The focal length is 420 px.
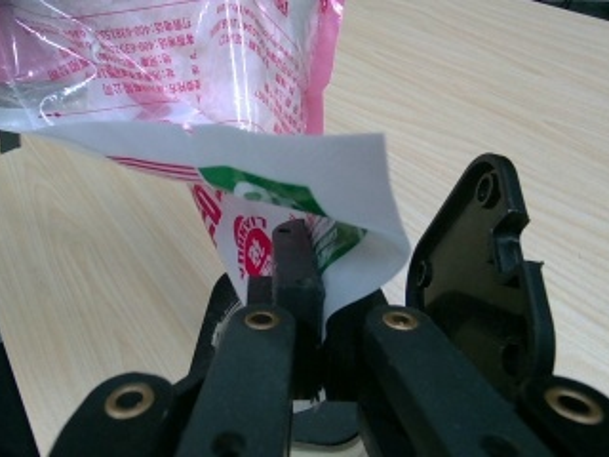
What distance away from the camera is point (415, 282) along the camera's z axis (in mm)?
165

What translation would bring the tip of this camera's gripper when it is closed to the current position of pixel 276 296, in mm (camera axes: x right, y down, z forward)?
(-5, 7, -32)

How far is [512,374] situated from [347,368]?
0.096 ft

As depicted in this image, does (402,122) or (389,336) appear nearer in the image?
(389,336)

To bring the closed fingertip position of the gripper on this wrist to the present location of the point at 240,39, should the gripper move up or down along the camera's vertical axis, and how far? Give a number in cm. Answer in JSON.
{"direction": "up", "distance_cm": 7.0}

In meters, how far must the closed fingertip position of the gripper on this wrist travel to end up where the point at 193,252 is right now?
0.21

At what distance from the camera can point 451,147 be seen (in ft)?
1.13

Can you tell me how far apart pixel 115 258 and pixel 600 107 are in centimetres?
40.9

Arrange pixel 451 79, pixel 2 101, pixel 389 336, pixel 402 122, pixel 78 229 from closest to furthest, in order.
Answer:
pixel 389 336
pixel 2 101
pixel 78 229
pixel 402 122
pixel 451 79

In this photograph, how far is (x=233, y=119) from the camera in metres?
0.14

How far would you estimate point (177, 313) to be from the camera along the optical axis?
10.86 inches

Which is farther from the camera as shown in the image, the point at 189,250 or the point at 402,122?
the point at 402,122

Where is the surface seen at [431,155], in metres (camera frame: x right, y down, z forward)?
(0.101, -0.059, 0.343)

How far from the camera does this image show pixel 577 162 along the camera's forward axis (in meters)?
0.32

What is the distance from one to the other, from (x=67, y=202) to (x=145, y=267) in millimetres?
116

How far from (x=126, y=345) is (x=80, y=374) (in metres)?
0.03

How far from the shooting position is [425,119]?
0.37 meters

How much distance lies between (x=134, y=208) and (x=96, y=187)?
5.3 cm

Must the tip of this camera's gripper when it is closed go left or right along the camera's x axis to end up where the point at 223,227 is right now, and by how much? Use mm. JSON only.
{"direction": "left", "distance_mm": 28}

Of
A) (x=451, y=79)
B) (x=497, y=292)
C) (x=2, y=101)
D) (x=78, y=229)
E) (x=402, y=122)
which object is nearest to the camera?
(x=497, y=292)

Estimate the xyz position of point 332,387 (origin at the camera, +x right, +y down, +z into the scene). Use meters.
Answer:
(0.005, 0.031, 0.081)

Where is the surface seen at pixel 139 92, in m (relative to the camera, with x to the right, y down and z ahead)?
(-0.056, -0.046, 0.137)

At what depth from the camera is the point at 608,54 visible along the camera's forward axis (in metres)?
0.40

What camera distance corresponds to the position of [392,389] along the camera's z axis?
2.46 inches

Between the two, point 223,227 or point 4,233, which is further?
point 4,233

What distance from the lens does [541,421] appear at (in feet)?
0.18

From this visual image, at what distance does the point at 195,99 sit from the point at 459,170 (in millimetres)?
245
